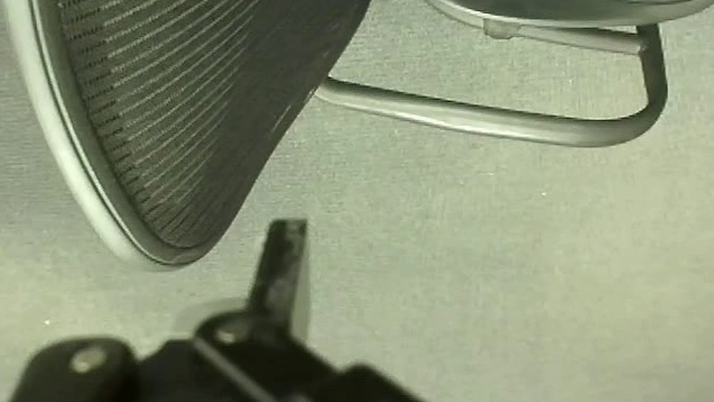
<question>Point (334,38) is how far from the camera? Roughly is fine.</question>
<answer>The estimated depth of point (334,38) from the camera is 73 centimetres.</answer>
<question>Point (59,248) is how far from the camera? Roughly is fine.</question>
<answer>The estimated depth of point (59,248) from the camera is 206 centimetres.</answer>
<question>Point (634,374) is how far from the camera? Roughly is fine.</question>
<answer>The estimated depth of point (634,374) from the camera is 221 centimetres.</answer>
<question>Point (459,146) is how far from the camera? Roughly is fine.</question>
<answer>The estimated depth of point (459,146) from the camera is 171 centimetres.</answer>
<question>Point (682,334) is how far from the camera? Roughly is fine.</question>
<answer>The estimated depth of point (682,334) from the camera is 207 centimetres.</answer>
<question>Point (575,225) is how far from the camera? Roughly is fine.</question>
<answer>The estimated depth of point (575,225) from the camera is 184 centimetres.</answer>
